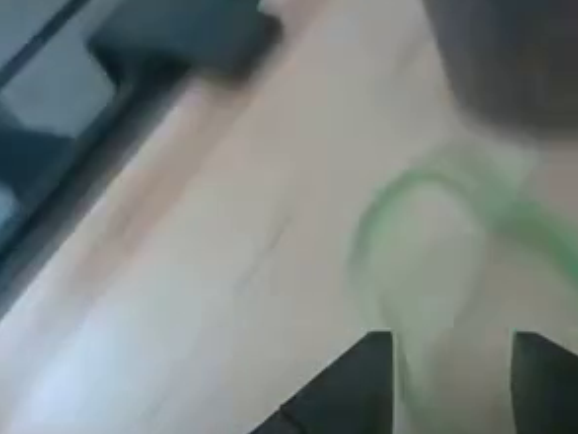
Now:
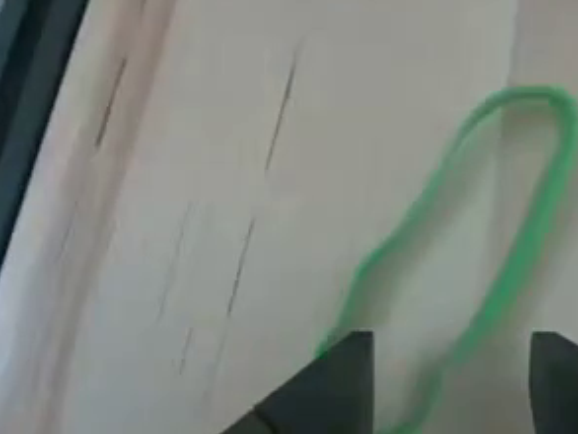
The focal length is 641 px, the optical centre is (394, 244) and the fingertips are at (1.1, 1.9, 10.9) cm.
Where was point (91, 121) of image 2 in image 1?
[120, 214]
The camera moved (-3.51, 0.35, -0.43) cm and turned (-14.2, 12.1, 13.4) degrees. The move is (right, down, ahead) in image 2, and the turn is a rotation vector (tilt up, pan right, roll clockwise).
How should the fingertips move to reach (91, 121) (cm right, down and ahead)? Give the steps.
Same point in image 1: (120, 214)
Lens distortion: small
With the camera's turn undone = (120, 214) rotated by (14.2, -12.1, -13.4) degrees = (-91, 130)
Parallax in x = -91 - 91 = -182 px
Pixels from centre = -91 - 394 = -485 px
Depth = (focal length × move right - pixels from centre × move ahead) / parallax = (641 × (-3.51) - (-485) × (-0.43)) / (-182) = (-2249.91 - 208.55) / (-182) = -2458.46 / (-182) = 13.5 cm
Right of the camera = (x - centre x) × depth / focal length = (91 - 394) × 13.5 / 641 = -6.4 cm
Down from the camera = (y - centre y) × depth / focal length = (121 - 244) × 13.5 / 641 = -2.6 cm
From the fingertips = (right, down, depth) - fingertips = (-6.4, -2.6, 13.5) - (1.1, 1.9, 10.9) = (-7.5, -4.5, 2.6) cm
Between the fingers? no
